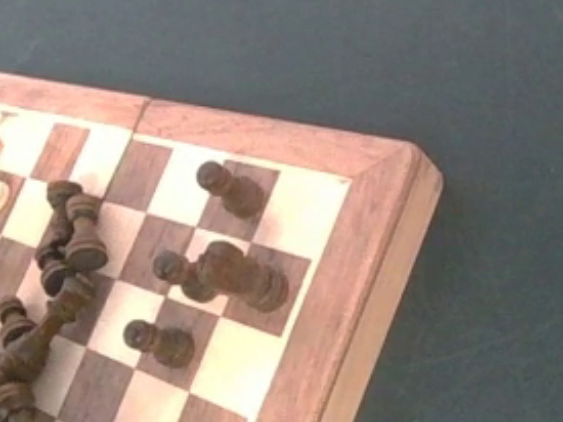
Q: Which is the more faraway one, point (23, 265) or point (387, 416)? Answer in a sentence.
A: Seen from the camera, of point (23, 265) and point (387, 416) the further one is point (23, 265).
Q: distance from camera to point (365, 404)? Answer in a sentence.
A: The scene depth at point (365, 404) is 28.6cm.
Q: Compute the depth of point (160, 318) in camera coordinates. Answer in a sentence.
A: From the lens, point (160, 318) is about 32.2cm away.
